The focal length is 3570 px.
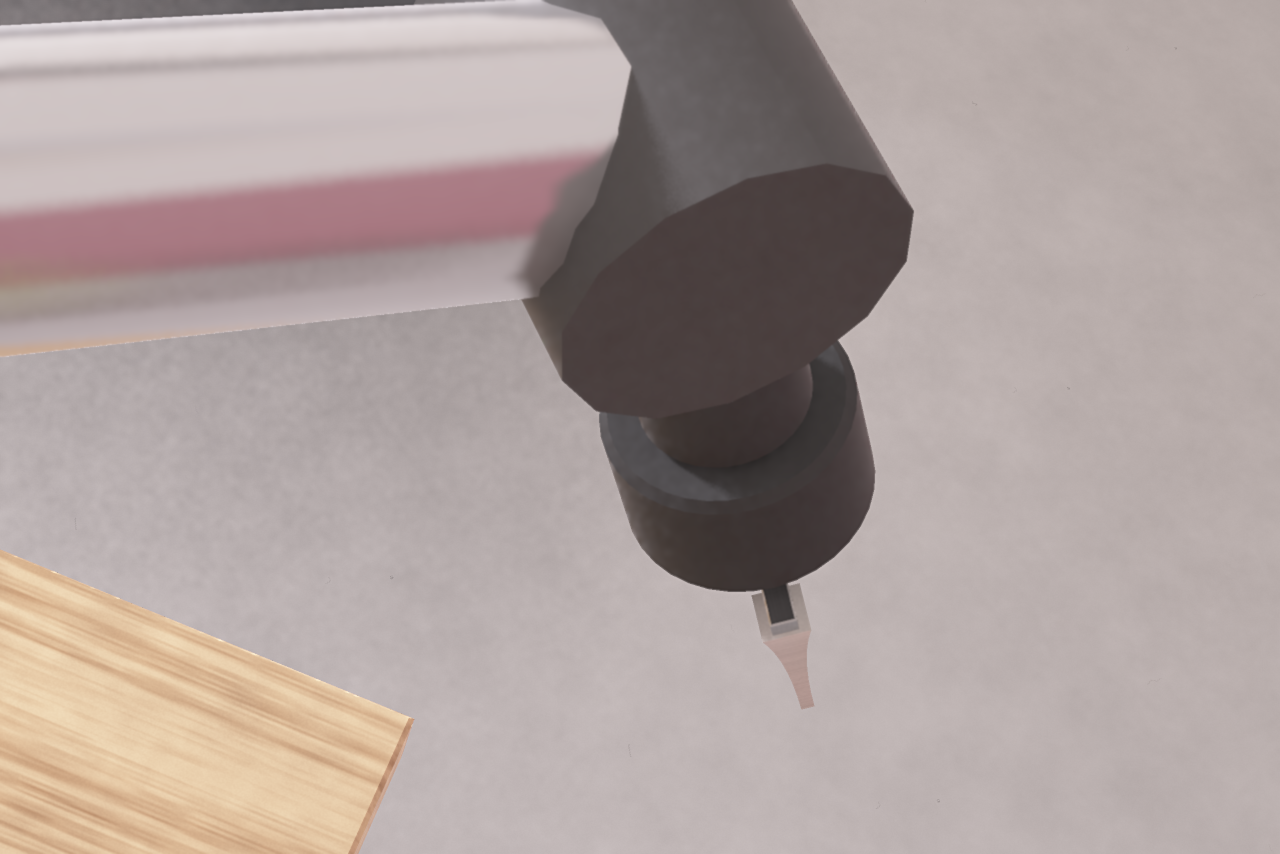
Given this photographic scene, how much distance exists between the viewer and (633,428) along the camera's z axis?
1.05 meters

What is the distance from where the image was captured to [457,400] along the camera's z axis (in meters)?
2.41

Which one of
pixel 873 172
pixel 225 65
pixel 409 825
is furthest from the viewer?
pixel 409 825

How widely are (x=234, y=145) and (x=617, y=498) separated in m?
1.56

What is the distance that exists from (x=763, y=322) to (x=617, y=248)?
68 mm

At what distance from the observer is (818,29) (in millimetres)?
2708

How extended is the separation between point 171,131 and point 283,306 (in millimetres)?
59

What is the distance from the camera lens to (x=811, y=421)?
104.4 cm

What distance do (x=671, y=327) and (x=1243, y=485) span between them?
65.19 inches

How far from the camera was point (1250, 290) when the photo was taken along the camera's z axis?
2.65 metres

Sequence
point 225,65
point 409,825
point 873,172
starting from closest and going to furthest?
point 225,65 < point 873,172 < point 409,825

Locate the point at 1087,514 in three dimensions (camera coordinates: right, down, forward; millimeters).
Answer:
(311, 61, 2477)

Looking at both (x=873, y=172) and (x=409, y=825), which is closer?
(x=873, y=172)

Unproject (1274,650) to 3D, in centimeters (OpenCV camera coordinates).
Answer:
(43.4, 15.3, 244.2)

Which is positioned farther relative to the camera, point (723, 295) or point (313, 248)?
point (723, 295)

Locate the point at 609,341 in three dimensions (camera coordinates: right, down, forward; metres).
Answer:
(-0.008, -0.022, 0.920)

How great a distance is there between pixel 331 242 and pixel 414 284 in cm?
3.4

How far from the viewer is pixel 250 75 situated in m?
0.84

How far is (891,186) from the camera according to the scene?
0.92 metres

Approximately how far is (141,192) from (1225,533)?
176.3 cm

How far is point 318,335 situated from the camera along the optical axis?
94.98 inches

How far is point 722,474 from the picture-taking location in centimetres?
103.9
